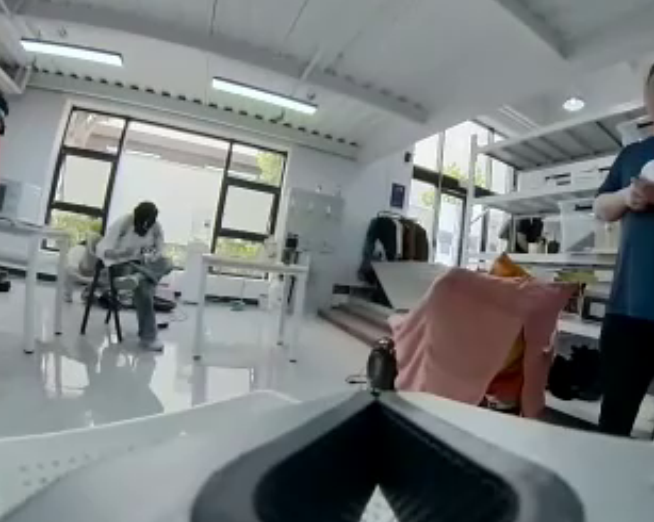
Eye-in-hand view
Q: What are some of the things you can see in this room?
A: Tables, shelves, windows, hanging clothes, a draped chair, two people
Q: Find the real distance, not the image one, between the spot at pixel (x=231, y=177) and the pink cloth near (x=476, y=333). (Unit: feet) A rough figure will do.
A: 16 feet or so.
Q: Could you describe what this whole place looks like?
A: It is a bright, white room with a shiny floor, large dark-framed windows and long ceiling lights. One person sits near the windows while another stands by the shelves on the right. A pink cloth hangs over a seat in the foreground, and clothes hang on a rack farther back.
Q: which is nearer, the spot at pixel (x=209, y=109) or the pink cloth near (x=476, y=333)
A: Pretty sure it's the pink cloth near (x=476, y=333).
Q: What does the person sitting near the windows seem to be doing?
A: Looking down at something in their lap
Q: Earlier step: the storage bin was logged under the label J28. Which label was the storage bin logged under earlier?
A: J28
